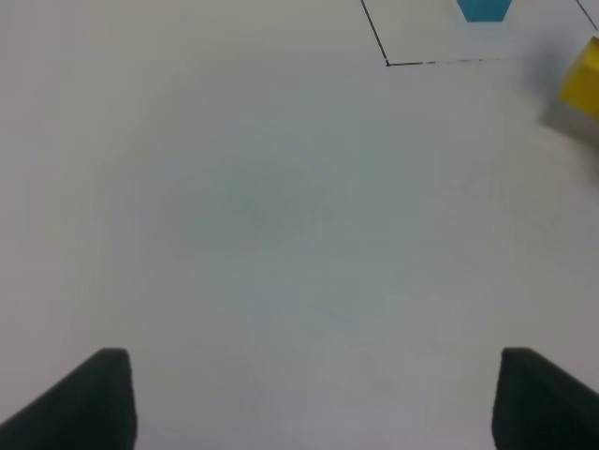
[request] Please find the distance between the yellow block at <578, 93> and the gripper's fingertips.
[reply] 16.9 in
